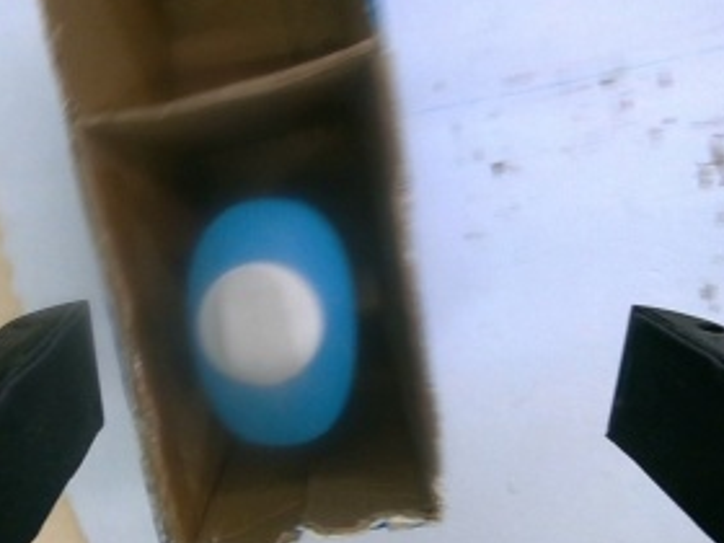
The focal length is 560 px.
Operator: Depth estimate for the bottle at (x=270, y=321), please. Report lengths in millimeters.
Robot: 145 millimeters
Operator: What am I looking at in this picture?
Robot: It's a slightly blurry view down into an open brown cardboard box with a divider, holding a blue item with a round white top, on a pale, marked surface between two dark gripper fingers.
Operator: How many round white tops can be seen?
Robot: There is one round white top.
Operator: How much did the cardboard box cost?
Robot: The photo can't tell me what the box cost.
